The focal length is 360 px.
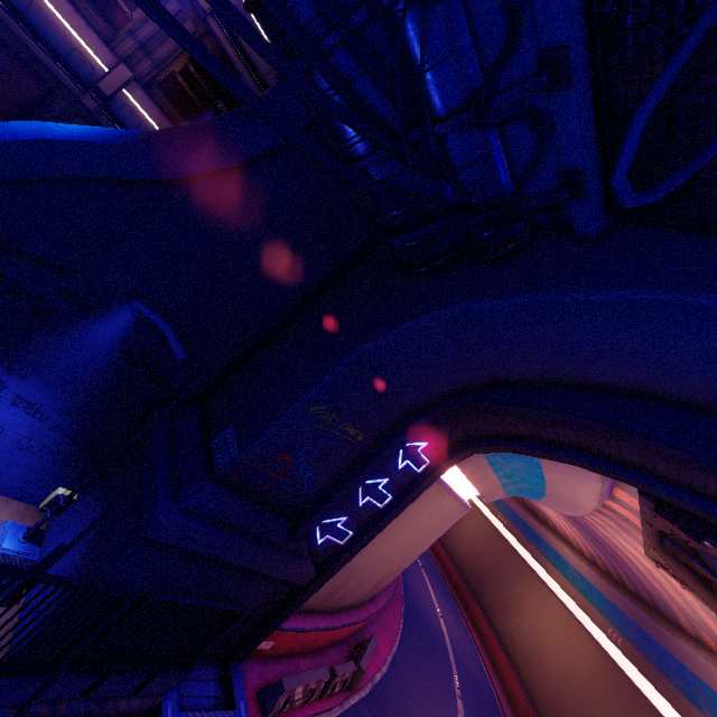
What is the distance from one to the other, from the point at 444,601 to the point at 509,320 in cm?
3460

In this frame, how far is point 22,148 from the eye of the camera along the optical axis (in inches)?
226

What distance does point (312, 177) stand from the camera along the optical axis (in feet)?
26.6

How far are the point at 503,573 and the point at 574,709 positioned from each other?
13.3m

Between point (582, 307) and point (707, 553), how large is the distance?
849 cm

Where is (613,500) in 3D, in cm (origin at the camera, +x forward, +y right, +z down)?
(1198, 851, 473)

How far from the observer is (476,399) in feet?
26.1

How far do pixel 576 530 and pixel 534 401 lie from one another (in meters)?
25.2

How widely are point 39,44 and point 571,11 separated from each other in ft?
46.1

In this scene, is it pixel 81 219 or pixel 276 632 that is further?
pixel 276 632

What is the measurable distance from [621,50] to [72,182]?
834 centimetres

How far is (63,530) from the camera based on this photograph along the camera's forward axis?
8.05 meters

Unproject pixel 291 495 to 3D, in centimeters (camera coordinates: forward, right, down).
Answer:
(817, -152, 313)

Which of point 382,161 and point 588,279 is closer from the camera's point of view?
point 588,279

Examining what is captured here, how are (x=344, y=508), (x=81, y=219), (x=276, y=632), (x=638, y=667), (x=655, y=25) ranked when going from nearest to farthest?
(x=655, y=25), (x=81, y=219), (x=344, y=508), (x=276, y=632), (x=638, y=667)

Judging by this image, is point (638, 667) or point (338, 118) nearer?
point (338, 118)

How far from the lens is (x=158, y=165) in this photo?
6574 millimetres

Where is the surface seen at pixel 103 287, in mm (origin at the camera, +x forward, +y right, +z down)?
(7328, -5210, -1454)

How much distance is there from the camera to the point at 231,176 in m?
7.43

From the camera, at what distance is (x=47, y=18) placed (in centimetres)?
977

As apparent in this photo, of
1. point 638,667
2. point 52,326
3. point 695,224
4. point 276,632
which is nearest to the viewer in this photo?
point 695,224

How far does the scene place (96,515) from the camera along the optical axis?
301 inches

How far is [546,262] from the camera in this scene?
5809mm
